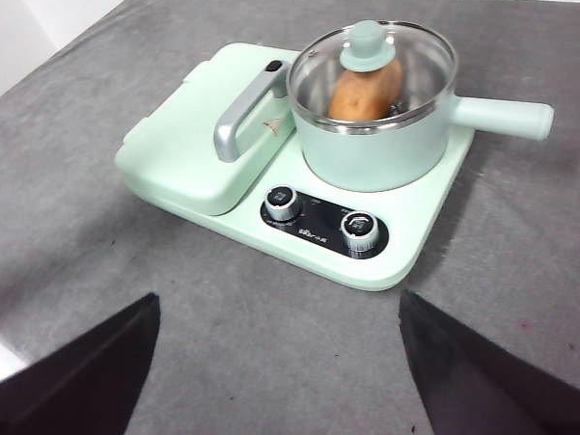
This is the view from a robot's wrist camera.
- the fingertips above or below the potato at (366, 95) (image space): below
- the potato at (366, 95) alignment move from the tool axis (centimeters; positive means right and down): +8.2, -1.8
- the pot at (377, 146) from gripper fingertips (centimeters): 28.5
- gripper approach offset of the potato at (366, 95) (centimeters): 31.4
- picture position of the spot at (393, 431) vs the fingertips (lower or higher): lower
